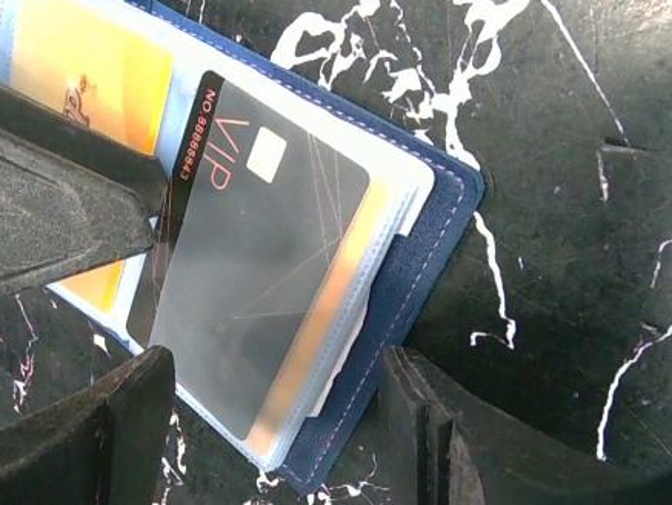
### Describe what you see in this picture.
I see an open navy and light blue card holder with a dark VIP card and a yellow-orange card in its clear pockets, lying on a black surface with white veins, with dark gripper parts around it.

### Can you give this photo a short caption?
A card holder with a VIP card lies on a black marble-patterned surface between dark gripper fingers.

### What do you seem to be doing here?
Handling a card holder

### what depth is the orange card at (100, 68) at
16.7 centimetres.

